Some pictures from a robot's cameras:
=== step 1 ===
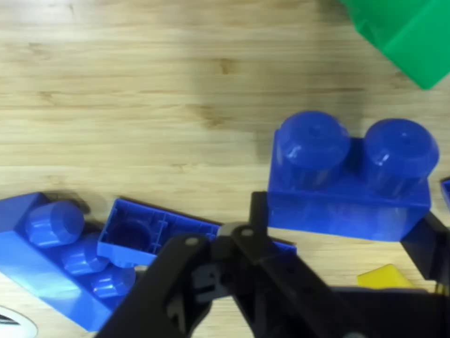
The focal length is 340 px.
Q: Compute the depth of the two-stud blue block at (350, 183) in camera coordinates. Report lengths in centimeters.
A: 13.3 cm
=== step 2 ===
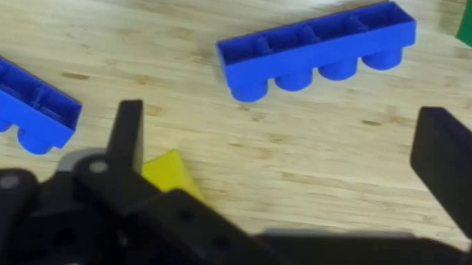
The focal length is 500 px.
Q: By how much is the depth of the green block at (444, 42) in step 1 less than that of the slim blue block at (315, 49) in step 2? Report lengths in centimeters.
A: 23.5 cm
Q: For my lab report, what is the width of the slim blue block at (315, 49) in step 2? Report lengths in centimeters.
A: 4.1 cm
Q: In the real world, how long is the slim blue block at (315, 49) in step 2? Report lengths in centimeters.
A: 12.7 cm
